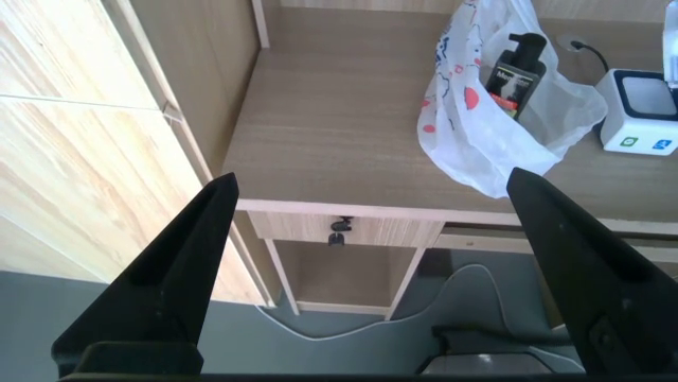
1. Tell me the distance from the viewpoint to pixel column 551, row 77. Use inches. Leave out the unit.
21.1
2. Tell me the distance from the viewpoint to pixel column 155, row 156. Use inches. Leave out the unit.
17.9
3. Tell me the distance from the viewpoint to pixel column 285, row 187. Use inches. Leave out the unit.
18.1
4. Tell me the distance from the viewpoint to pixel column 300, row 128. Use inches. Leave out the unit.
20.3
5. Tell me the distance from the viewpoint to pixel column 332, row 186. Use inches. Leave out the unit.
18.1
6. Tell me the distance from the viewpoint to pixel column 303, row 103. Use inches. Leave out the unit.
21.5
